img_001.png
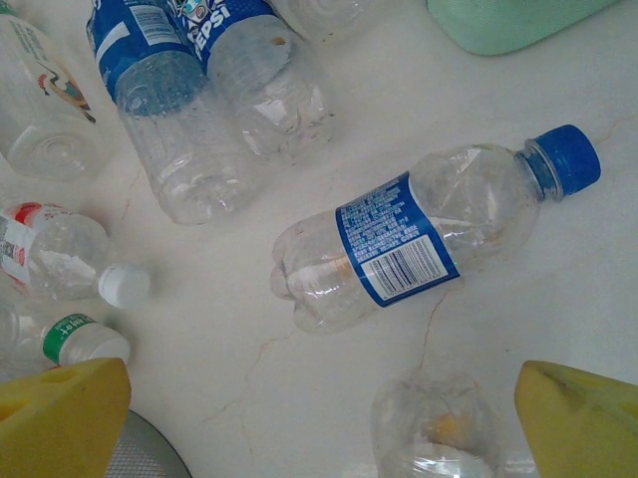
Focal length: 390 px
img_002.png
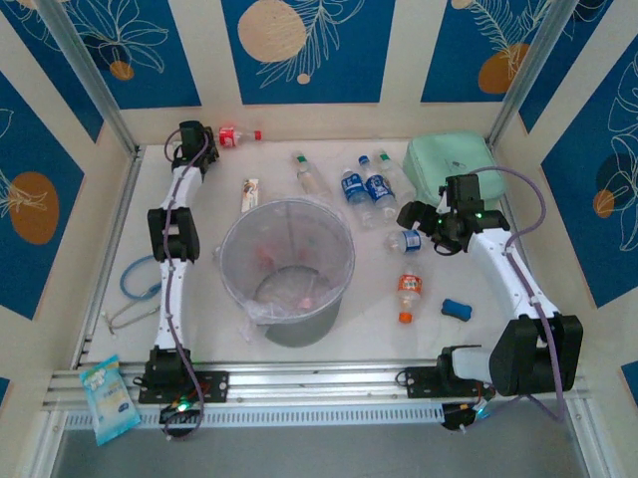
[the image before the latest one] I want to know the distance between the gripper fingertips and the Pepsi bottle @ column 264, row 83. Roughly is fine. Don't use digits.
One hundred sixty-four millimetres

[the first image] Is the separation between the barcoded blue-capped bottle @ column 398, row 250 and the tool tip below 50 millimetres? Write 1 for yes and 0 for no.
0

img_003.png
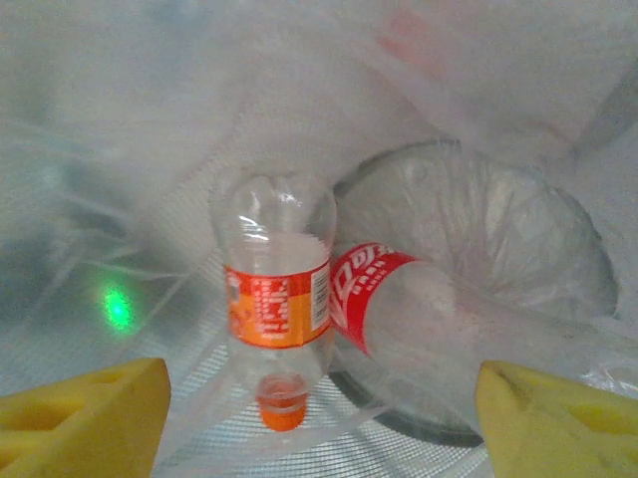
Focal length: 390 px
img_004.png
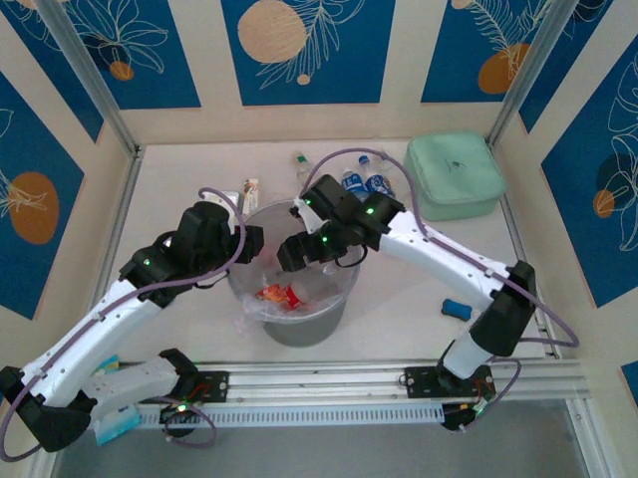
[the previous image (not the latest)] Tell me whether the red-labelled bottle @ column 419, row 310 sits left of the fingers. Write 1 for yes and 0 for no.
0

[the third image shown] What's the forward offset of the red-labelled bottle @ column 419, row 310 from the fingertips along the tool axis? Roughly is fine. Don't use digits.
Eighty-seven millimetres

